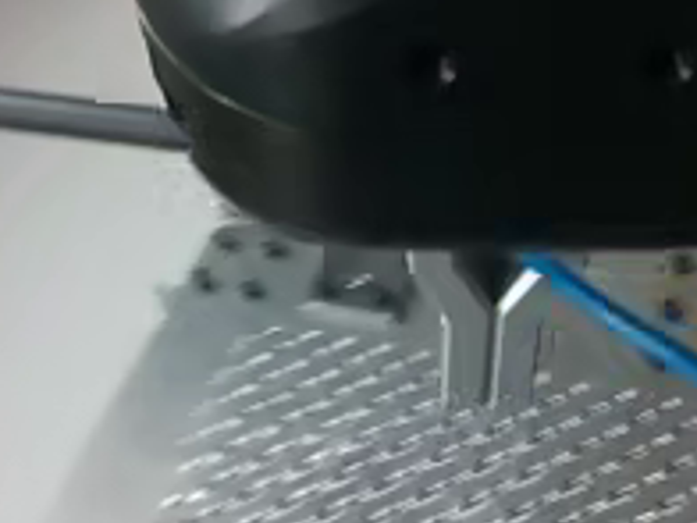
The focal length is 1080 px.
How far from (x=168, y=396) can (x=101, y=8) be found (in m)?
1.424

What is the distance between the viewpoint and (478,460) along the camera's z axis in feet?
1.549

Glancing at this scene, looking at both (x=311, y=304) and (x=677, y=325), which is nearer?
(x=677, y=325)

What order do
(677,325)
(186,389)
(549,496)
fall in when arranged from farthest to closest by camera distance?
(186,389) → (677,325) → (549,496)

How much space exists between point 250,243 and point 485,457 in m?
0.194

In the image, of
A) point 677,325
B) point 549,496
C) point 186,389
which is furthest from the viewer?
point 186,389

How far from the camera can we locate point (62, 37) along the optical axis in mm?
1806

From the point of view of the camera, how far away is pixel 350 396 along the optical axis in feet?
1.676

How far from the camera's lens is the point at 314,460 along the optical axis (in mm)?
490

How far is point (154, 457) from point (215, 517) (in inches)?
1.93

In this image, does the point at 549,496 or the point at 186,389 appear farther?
the point at 186,389

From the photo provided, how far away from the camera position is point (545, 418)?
47.9 cm

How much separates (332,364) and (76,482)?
0.434 ft

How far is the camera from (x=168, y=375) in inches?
21.40

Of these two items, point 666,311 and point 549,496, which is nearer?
point 549,496

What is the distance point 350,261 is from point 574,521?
0.190 metres

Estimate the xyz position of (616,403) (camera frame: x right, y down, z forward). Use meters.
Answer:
(0.121, 0.064, 0.480)

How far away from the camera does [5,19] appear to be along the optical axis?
1.880m

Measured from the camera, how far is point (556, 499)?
0.451m

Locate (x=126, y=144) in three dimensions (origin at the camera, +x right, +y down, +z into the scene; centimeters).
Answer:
(-14.9, -7.8, 74.5)

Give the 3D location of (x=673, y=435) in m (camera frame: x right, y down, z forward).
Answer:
(0.142, 0.076, 0.461)

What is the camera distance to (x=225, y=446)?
19.92 inches
